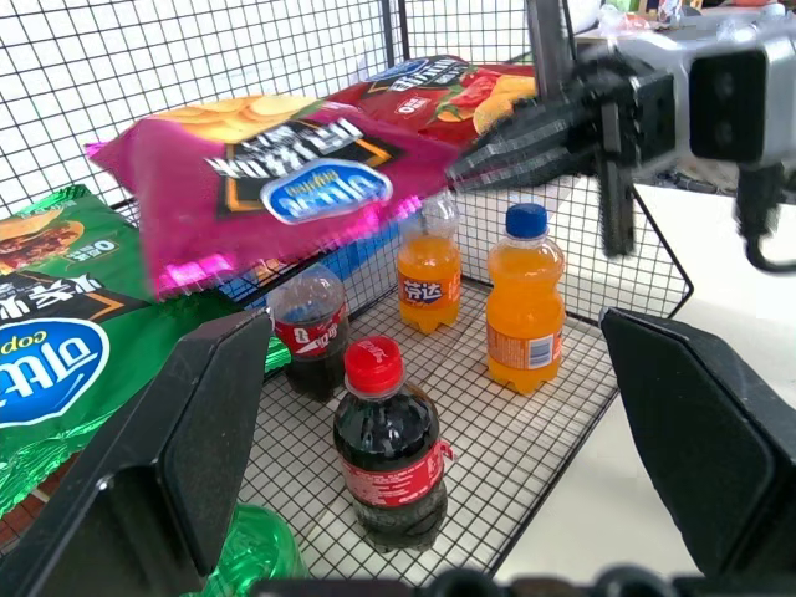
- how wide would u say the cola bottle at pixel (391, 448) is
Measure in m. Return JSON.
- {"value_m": 0.057}
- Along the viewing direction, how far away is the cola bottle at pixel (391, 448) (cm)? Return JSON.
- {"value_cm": 26.4}
